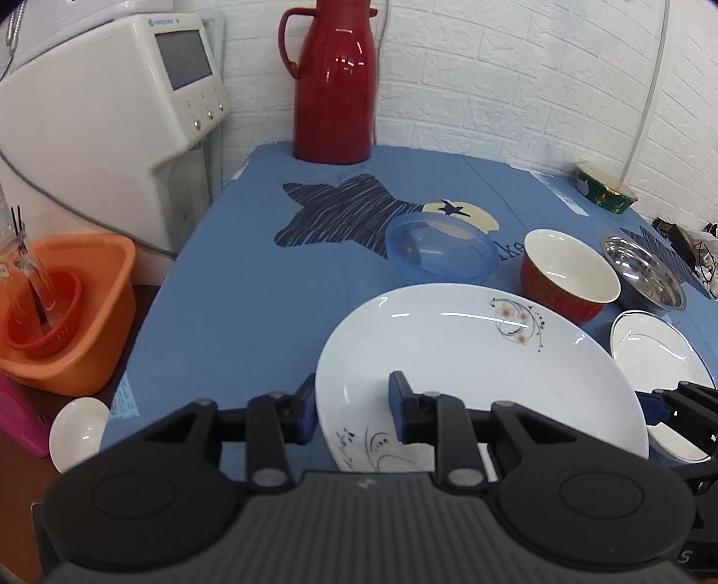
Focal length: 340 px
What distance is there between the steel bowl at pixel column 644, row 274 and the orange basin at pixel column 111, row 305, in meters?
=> The steel bowl at pixel column 644, row 274 and the orange basin at pixel column 111, row 305 sit about 0.699 m from each other.
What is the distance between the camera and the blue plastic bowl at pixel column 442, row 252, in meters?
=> The blue plastic bowl at pixel column 442, row 252 lies at roughly 0.315 m from the camera.
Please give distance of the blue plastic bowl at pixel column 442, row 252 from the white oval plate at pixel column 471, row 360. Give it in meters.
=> Straight-line distance, the blue plastic bowl at pixel column 442, row 252 to the white oval plate at pixel column 471, row 360: 0.155 m.
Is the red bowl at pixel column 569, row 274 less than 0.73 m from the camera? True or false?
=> True.
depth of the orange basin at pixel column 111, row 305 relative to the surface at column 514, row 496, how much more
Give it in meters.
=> The front-to-back separation from the surface at column 514, row 496 back to the orange basin at pixel column 111, row 305 is 0.280 m.
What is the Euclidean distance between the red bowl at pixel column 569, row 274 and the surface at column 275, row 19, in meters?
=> Measured point to point, the red bowl at pixel column 569, row 274 and the surface at column 275, row 19 are 0.614 m apart.
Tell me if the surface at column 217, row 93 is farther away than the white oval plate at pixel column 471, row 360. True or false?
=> True.
